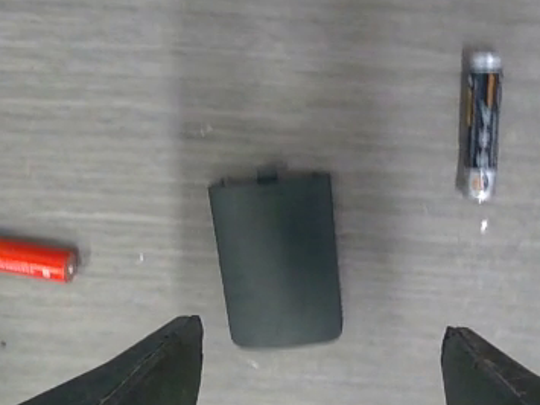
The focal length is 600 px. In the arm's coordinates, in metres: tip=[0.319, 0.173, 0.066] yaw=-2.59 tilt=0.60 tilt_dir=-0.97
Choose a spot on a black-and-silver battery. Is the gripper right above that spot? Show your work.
Black-and-silver battery: at (482, 64)
Spot straight below the gripper: (327, 283)
Error right in the image ≈ 0.044 m
Error up in the image ≈ 0.067 m
Image right, in the arm's axes = (cos(yaw), sin(yaw)) = (cos(-2.59), sin(-2.59)) = (-0.852, -0.524)
Image up, in the arm's axes = (-sin(yaw), cos(yaw)) = (0.524, -0.852)
Move = error right × image right + error up × image up = 0.044 × (-0.852, -0.524) + 0.067 × (0.524, -0.852) = (-0.002, -0.080) m
New position = tip + move = (0.319, 0.173) + (-0.002, -0.080) = (0.317, 0.093) m
Length of the move = √((-0.002)² + (-0.080)²) = 0.080 m
Lined up (within 0.02 m)? 0.080 ≥ 0.02, so no
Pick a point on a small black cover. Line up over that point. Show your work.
Small black cover: at (273, 220)
Spot straight below the gripper: (327, 283)
Error right in the image ≈ -0.017 m
Error up in the image ≈ 0.021 m
Image right, in the arm's axes = (cos(yaw), sin(yaw)) = (cos(-2.59), sin(-2.59)) = (-0.852, -0.524)
Image up, in the arm's axes = (-sin(yaw), cos(yaw)) = (0.524, -0.852)
Move = error right × image right + error up × image up = -0.017 × (-0.852, -0.524) + 0.021 × (0.524, -0.852) = (0.025, -0.009) m
New position = tip + move = (0.319, 0.173) + (0.025, -0.009) = (0.344, 0.164) m
Length of the move = √(0.025² + (-0.009)²) = 0.027 m
Lined up already (within 0.02 m)? 0.027 ≥ 0.02, so no
